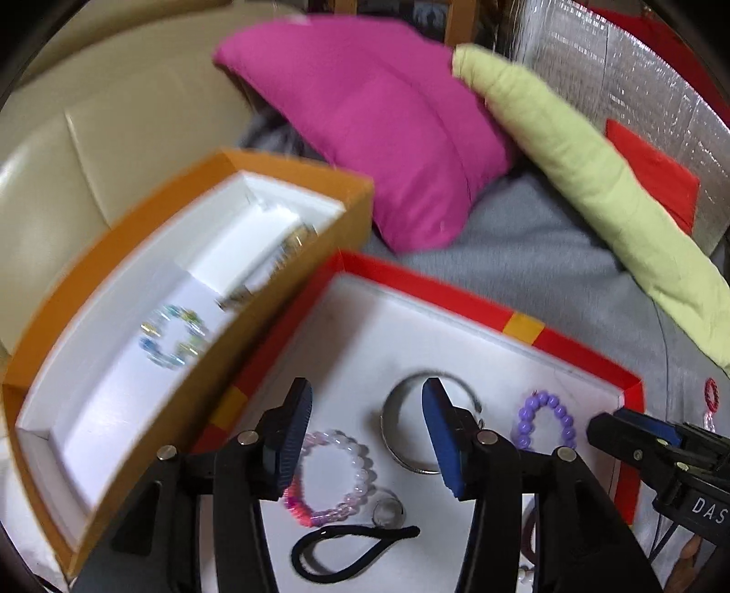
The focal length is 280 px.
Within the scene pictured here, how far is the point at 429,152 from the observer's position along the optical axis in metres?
0.225

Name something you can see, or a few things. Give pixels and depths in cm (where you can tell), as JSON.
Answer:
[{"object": "red tray", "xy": [461, 292], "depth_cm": 17.1}, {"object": "pink bead bracelet", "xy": [331, 479]}]

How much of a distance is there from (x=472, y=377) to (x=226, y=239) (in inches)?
9.04

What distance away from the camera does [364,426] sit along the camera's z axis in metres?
0.148

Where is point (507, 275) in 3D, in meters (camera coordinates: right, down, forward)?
(0.129, -0.034, 0.228)

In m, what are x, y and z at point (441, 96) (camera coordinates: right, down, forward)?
(0.083, -0.236, 0.229)

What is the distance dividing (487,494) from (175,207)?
31.4 cm

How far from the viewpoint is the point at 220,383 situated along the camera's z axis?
0.133 m

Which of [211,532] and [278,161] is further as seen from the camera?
[278,161]

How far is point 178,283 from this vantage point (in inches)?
7.86

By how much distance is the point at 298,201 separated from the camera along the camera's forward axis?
0.746 ft

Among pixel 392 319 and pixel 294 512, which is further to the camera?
pixel 392 319

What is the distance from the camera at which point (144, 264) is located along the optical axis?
0.178 m

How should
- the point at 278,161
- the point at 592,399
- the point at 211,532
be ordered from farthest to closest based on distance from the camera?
the point at 278,161 > the point at 592,399 > the point at 211,532

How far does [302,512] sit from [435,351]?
0.126 meters

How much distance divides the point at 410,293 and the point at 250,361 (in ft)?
0.371

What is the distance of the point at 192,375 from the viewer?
4.38 inches

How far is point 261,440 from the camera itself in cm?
7.5
